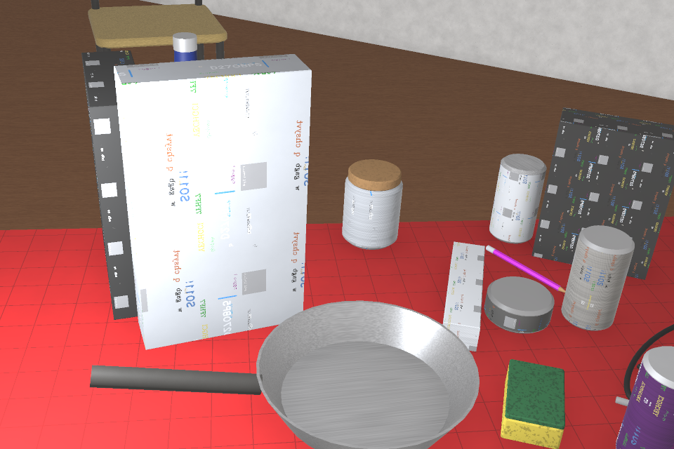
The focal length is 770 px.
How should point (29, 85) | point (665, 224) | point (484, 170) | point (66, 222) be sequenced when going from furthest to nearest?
point (29, 85), point (484, 170), point (66, 222), point (665, 224)

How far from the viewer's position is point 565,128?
1026mm

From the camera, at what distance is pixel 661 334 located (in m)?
0.972

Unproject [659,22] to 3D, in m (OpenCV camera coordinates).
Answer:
(1.481, -0.927, 3.533)

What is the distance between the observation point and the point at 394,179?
1.078 meters

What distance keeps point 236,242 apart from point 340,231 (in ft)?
1.029

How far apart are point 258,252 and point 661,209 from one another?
21.61 inches

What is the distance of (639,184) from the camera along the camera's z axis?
1.029 meters

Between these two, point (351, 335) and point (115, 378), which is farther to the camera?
point (351, 335)

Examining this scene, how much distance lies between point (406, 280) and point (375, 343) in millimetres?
153

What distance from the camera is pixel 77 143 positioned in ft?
9.504

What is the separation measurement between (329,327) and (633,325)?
0.399 m

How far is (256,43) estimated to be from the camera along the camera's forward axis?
4.099 metres

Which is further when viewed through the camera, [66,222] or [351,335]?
[66,222]

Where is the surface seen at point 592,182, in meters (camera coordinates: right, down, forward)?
(0.348, -0.058, 1.049)

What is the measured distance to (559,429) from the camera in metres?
0.784

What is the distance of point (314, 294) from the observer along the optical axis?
1.019m

